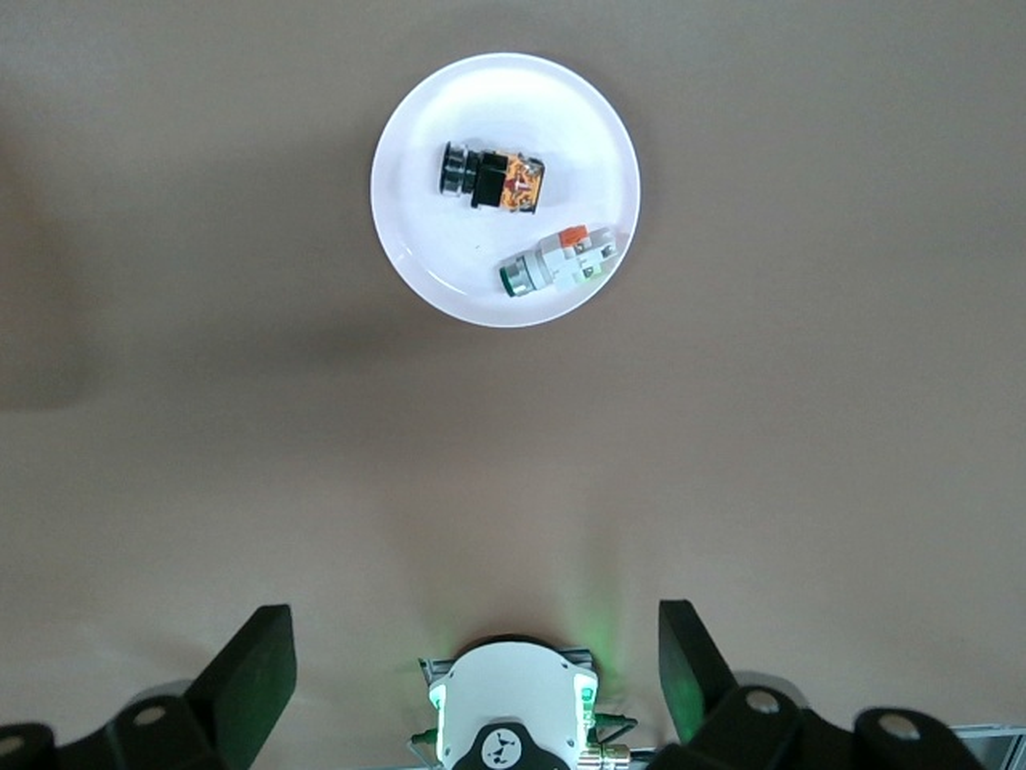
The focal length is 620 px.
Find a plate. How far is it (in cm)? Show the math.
Pixel: (515, 103)
Edge pixels: (504, 53), (504, 326)
Size in the image = 326 - 53 = 273 px
Actual size ~ 18.3 cm
Depth = focal length * actual size / size in the image = 620 * 18.3 / 273 = 41.6 cm
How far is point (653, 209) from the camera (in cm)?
44.5
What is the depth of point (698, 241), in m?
0.46
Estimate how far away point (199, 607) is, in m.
0.64
